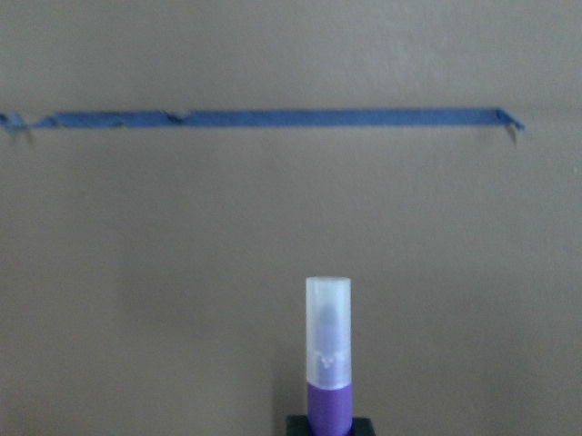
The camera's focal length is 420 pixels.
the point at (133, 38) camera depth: 25.1 cm
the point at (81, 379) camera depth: 22.1 cm
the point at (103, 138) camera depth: 24.3 cm
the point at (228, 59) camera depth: 24.5 cm
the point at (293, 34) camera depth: 24.5 cm
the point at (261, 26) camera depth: 24.7 cm
